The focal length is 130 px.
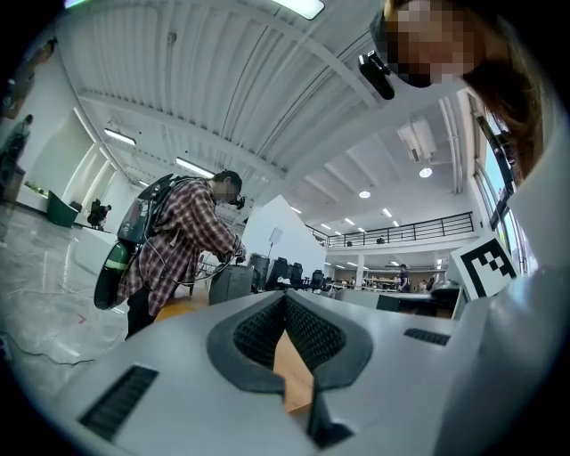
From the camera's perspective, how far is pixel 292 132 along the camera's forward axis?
6.011ft

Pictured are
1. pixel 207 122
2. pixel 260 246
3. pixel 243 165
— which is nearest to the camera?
pixel 207 122

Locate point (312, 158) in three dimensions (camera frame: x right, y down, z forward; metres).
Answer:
(0.446, -1.141, 2.036)

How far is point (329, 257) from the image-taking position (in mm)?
5613

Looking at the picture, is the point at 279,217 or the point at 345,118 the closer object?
the point at 345,118

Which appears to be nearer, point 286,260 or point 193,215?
point 193,215

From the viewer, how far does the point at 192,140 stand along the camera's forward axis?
2103 millimetres

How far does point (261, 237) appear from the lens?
149.28 inches

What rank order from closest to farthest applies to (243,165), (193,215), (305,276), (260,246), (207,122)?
(193,215) → (207,122) → (243,165) → (260,246) → (305,276)

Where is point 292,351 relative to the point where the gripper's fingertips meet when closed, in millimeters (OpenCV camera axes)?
(22, 433, 307)

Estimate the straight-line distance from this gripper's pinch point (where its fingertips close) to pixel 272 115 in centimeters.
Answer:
223.7

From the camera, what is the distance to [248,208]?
4.440 metres

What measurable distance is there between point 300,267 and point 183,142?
465.1 cm

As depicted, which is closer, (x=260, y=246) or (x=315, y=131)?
(x=315, y=131)

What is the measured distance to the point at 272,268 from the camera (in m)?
3.794

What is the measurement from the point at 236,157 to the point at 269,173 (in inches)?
27.42

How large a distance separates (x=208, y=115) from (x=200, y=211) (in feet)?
7.193

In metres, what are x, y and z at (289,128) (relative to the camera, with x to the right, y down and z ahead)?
(0.076, -1.511, 1.780)

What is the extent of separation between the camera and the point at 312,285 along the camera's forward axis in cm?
453.7

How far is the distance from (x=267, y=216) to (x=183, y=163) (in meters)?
2.568

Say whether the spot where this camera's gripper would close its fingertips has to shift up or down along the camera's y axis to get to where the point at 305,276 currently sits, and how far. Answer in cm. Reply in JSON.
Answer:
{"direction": "down", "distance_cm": 166.6}

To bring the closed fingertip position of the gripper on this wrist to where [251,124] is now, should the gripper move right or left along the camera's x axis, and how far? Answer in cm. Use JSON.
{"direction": "left", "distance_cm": 52.6}

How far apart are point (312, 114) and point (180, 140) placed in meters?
2.635

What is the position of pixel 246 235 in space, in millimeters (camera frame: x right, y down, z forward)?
(-1048, 217, 3564)

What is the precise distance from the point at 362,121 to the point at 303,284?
4.445 meters

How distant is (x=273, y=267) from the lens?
3770 mm

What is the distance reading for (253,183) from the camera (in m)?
3.282
